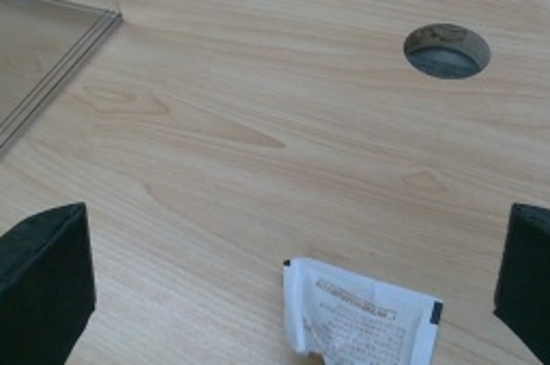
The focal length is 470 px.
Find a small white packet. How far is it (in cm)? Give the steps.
Pixel: (357, 320)
Endpoints: (287, 316), (430, 361)
Span in the image = √((430 − 287)² + (361 − 316)²) = 150 px
True span ≈ 6.0 cm
Distance from the camera = focal length × true span ÷ span in the image = 470 × 6.0 ÷ 150 = 18.8 cm
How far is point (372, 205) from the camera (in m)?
0.225
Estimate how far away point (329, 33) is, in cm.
29.6
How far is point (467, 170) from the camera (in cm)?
23.1
